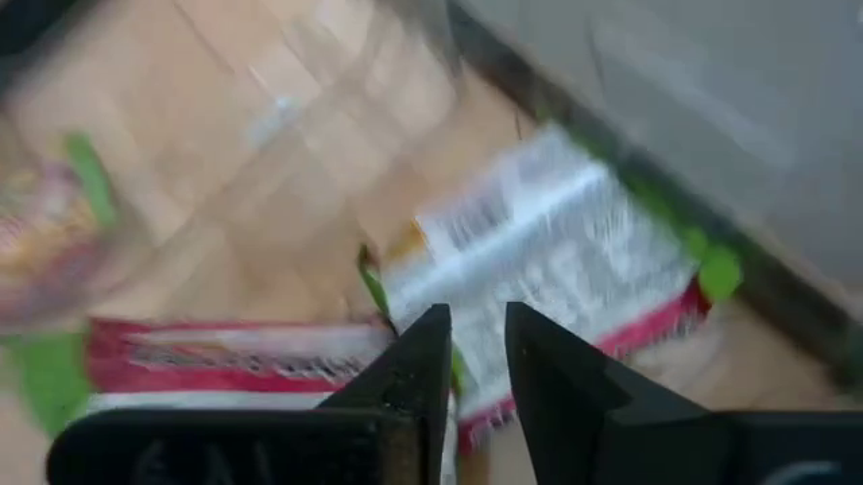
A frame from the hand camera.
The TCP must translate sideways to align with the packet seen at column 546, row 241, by 4.1 centimeters right.
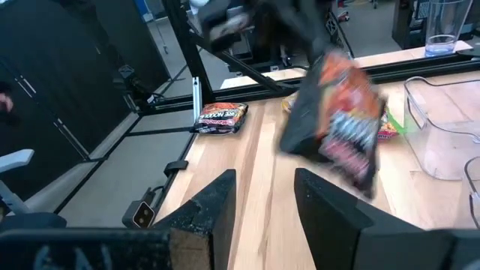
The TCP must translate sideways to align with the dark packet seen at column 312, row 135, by 4.5 centimeters right.
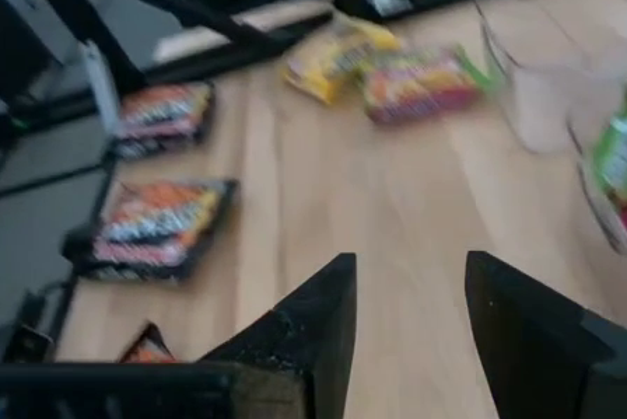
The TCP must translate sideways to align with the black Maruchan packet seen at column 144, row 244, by 22.8 centimeters left.
